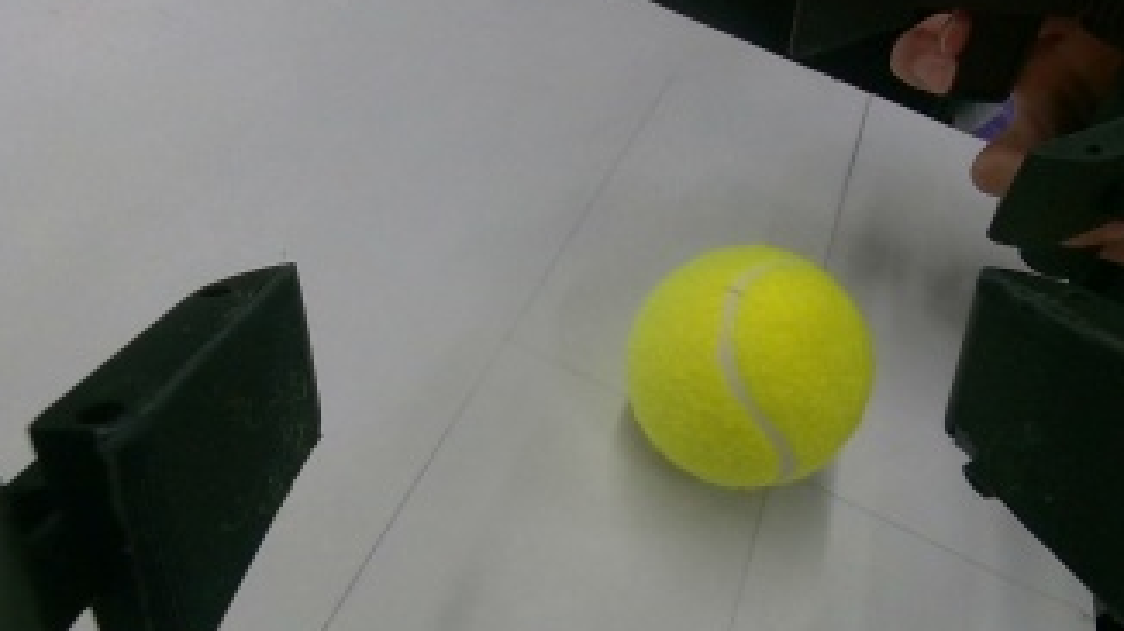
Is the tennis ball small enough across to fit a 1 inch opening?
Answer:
No
